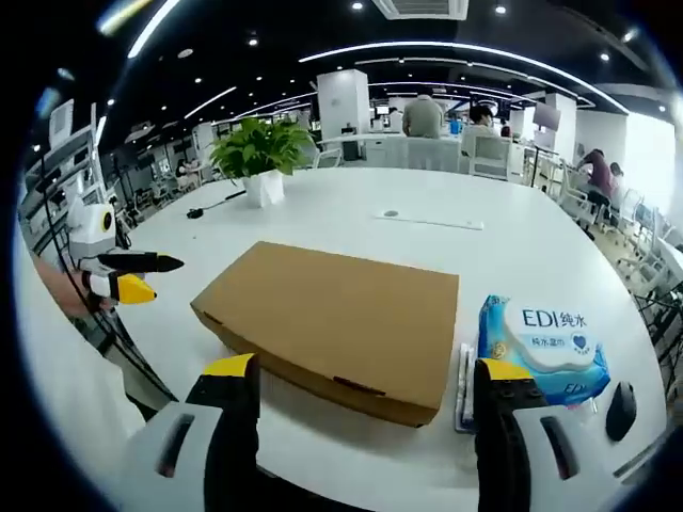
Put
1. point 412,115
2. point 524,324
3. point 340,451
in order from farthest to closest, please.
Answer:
point 412,115 > point 340,451 > point 524,324

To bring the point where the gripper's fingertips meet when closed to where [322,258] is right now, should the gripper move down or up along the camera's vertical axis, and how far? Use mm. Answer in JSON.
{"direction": "up", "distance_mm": 59}

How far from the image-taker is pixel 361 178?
0.924 meters

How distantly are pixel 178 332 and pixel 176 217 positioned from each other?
918 mm

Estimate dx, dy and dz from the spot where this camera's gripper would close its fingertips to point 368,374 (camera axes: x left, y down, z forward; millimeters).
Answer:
(3, 30, 26)

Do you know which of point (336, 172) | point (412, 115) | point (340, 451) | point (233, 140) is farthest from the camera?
point (412, 115)

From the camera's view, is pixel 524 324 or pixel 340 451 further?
pixel 340 451

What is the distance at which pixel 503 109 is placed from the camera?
2.233m

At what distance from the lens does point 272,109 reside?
5.097m

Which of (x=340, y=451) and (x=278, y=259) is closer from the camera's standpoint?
(x=340, y=451)

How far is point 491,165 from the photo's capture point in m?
2.030

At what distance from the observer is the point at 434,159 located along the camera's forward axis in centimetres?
116.3

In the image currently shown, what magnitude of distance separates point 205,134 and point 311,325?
7025 millimetres

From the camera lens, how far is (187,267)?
1.540 feet

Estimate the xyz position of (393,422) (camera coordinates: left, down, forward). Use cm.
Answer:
(-3.7, 17.1, 19.2)

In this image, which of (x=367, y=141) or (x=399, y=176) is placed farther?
(x=367, y=141)

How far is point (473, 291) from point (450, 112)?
234.28 inches

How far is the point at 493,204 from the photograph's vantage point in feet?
2.111

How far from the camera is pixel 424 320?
0.630 feet

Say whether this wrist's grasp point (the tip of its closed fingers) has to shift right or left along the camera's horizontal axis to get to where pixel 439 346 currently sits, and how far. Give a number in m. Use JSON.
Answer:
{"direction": "right", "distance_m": 0.055}

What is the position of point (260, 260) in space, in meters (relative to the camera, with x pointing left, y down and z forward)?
(0.133, -0.001, 0.289)

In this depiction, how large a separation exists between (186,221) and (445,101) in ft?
20.242

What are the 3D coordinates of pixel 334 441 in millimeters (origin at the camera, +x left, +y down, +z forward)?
(25, 187, 179)

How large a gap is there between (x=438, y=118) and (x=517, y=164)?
2.970 m

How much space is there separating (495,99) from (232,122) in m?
6.715

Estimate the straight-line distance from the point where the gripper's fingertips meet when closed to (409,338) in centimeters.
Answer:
6.0

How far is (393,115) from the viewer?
4817 mm
